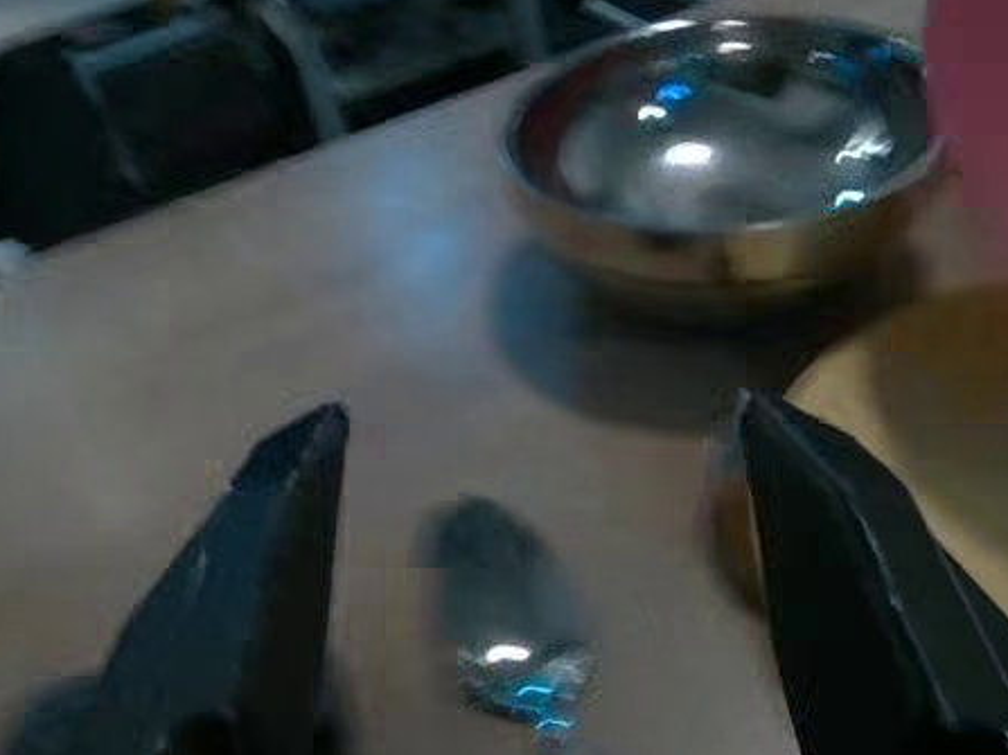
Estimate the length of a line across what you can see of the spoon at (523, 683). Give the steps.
Physical span ≈ 3.1 cm
Opposite edges: (474, 700), (594, 660)
Span in pixels = sqrt((594 - 474)^2 + (700 - 660)^2) = 126 px
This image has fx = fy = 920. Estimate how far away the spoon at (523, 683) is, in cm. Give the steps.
Depth = focal length * physical span / span in pixels = 920 * 3.1 / 126 = 22.6 cm
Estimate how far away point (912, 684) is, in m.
0.07
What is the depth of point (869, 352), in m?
0.27
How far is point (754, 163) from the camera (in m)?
0.33
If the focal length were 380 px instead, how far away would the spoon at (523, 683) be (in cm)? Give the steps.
Depth = focal length * physical span / span in pixels = 380 * 3.1 / 126 = 9.3 cm
